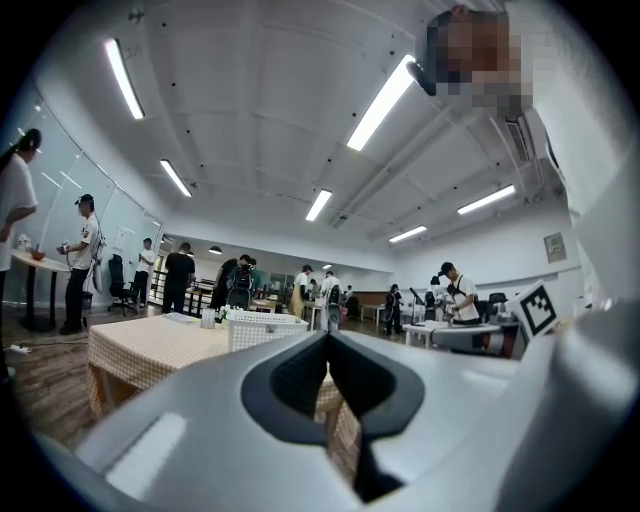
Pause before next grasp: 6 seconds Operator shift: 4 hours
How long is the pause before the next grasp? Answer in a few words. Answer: 6 seconds
From the camera's point of view, is the point at [202, 207] or the point at [398, 147] farther away? Answer in a sentence. Answer: Given the point at [398, 147] and the point at [202, 207], the farther one from the lens is the point at [202, 207].
farther from camera: the point at [403, 275] or the basket at [262, 329]? Answer in a sentence. Answer: For the point at [403, 275] versus the basket at [262, 329], the deeper object is the point at [403, 275].
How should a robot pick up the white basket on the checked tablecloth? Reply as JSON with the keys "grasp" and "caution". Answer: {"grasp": "Grip the rim or a side wall of the basket", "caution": "Lift it slowly and keep it level so anything inside doesn't spill, and don't drag the tablecloth"}
Between the point at [246, 229] and the point at [444, 196], which is at greater depth? Answer in a sentence. Answer: Of the two, the point at [246, 229] and the point at [444, 196], the farther is the point at [246, 229].
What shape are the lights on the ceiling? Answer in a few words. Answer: Mostly long, narrow bars
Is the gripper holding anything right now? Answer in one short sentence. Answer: No, the gripper's jaws don't appear to be holding anything.
